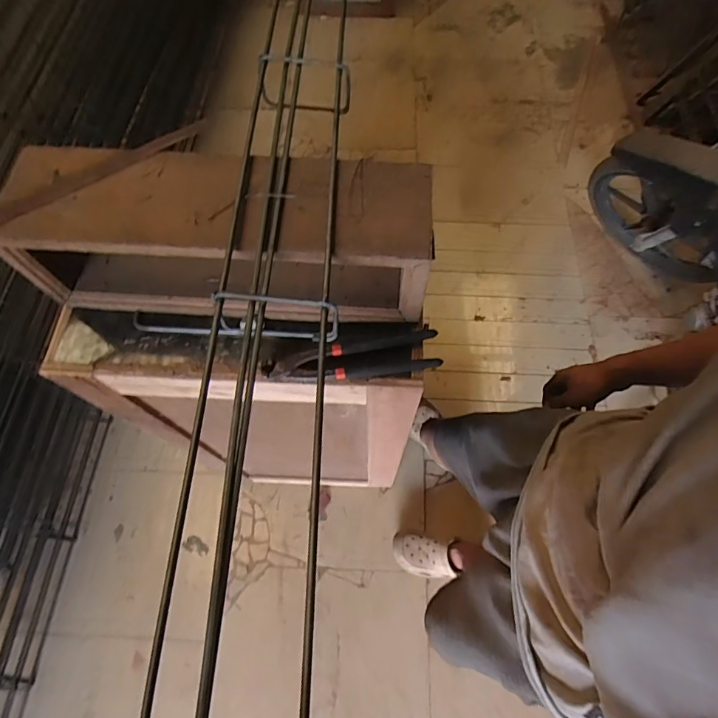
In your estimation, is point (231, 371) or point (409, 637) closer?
point (231, 371)

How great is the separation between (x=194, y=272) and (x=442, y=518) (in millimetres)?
1065

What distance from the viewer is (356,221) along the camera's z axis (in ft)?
1.55

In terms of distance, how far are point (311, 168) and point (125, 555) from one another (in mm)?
1347

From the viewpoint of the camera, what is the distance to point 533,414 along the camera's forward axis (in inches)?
25.66

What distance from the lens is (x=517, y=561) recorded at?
475mm

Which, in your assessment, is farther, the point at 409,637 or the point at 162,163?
the point at 409,637

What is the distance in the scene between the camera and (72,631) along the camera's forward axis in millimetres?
1252

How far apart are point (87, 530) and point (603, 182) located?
2003mm

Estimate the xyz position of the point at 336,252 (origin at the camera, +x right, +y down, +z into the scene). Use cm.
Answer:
(-2.3, -10.9, 46.3)

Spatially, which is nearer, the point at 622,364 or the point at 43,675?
the point at 622,364

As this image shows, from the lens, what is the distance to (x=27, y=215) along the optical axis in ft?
1.61

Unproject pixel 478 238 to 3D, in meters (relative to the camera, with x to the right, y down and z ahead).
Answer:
(0.472, -0.475, 1.784)

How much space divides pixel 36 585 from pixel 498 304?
1.70 meters

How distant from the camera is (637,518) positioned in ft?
0.98

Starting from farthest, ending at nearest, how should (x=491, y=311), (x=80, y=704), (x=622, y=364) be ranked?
(x=491, y=311)
(x=80, y=704)
(x=622, y=364)

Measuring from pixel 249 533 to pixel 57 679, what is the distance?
1.971 ft

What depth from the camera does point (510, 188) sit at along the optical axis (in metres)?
1.91

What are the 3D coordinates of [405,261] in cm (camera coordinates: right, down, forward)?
(4.8, -9.9, 46.2)

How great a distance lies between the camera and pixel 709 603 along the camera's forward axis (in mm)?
222

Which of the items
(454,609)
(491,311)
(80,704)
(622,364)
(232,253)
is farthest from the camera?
(491,311)

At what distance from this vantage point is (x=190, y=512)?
136.7 centimetres

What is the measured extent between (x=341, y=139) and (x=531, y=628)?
2.07 metres
